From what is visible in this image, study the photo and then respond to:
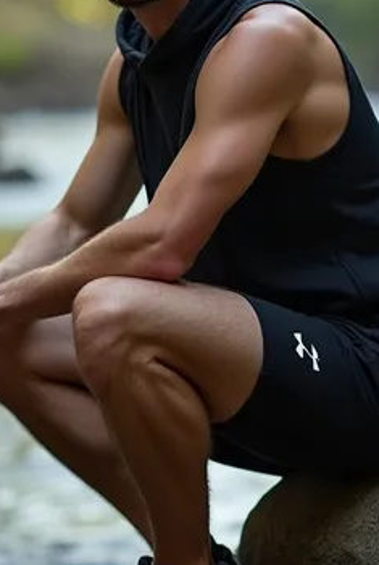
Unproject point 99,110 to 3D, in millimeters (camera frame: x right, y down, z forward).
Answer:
(-188, -357, 3481)

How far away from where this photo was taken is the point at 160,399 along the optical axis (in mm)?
2746

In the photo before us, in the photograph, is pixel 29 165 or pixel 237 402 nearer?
pixel 237 402

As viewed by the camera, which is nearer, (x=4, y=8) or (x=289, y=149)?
(x=289, y=149)

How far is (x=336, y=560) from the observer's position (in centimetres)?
304

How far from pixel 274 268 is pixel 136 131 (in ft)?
1.58

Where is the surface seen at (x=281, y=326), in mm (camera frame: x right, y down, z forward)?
(157, 76, 2878)

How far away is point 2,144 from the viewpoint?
71.3ft

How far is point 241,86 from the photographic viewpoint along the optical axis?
9.37 ft

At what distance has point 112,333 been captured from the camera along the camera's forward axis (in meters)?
2.72

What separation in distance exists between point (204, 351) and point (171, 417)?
0.39 ft

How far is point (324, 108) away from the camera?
9.76 feet

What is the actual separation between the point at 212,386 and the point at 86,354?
9.0 inches

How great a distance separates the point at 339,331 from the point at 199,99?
476 mm

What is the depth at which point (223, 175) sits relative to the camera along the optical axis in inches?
111

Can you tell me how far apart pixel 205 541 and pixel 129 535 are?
2.03 meters

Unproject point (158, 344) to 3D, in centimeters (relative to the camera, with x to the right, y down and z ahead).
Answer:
(-5, 10, 274)

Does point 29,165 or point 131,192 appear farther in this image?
point 29,165

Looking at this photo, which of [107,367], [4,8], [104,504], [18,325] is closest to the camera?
[107,367]

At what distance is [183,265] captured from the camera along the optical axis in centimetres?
284

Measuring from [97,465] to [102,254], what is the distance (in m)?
0.59

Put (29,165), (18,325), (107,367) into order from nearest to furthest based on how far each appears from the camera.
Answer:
(107,367) < (18,325) < (29,165)

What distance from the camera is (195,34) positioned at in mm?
3012
